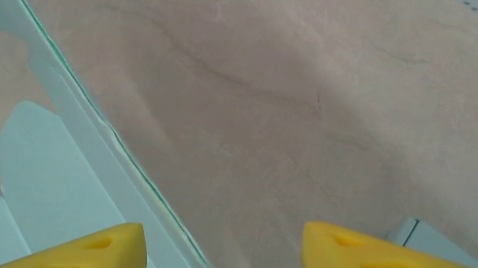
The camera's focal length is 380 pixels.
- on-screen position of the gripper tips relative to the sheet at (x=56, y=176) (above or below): below
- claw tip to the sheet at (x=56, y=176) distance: 0.206 meters
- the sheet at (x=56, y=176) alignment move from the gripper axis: 0.113 meters left and 0.092 meters down
